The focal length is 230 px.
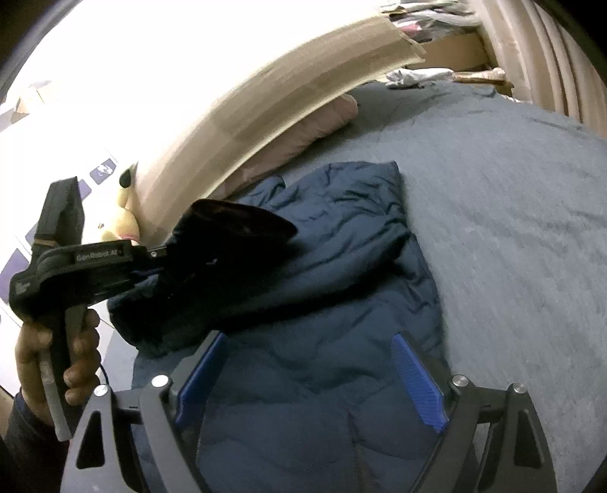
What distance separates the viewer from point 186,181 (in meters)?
0.520

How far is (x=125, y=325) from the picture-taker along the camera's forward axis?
0.235 m

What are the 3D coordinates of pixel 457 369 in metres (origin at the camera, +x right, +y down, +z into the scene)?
(0.099, 0.068, 0.115)

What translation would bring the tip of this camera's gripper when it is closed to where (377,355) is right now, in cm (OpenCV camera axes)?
(4.6, 2.3, 0.9)

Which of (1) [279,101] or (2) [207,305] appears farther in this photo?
(1) [279,101]

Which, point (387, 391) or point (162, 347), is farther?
point (162, 347)

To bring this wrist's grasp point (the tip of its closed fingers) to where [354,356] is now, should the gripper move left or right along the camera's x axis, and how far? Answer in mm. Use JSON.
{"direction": "right", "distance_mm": 33}

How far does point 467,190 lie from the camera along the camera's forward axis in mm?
200

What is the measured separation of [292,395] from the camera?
150 millimetres

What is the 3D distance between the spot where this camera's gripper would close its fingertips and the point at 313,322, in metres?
0.057

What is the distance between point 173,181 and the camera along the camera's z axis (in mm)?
515

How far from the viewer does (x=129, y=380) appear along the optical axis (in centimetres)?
29.5

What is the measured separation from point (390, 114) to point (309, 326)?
0.543 meters

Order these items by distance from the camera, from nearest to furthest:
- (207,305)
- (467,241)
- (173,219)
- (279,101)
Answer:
(467,241) < (207,305) < (279,101) < (173,219)

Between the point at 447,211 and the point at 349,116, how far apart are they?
46.6 centimetres

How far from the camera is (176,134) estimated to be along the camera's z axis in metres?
0.484

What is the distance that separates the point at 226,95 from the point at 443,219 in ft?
1.750

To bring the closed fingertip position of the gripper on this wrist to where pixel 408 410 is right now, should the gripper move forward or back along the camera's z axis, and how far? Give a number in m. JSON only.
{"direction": "back", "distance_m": 0.025}

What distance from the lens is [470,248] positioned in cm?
16.2

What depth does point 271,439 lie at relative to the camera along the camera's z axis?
130mm

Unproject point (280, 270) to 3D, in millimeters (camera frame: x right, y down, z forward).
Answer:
(-24, 6, 223)

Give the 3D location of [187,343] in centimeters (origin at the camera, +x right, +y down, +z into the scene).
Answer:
(-14.9, 9.9, 25.2)

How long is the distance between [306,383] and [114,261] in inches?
6.44

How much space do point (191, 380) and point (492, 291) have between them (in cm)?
19.3

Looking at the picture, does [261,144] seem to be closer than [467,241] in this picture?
No

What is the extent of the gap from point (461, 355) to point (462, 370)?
0.011 meters

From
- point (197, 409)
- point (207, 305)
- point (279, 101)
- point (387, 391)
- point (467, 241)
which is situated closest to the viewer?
point (197, 409)
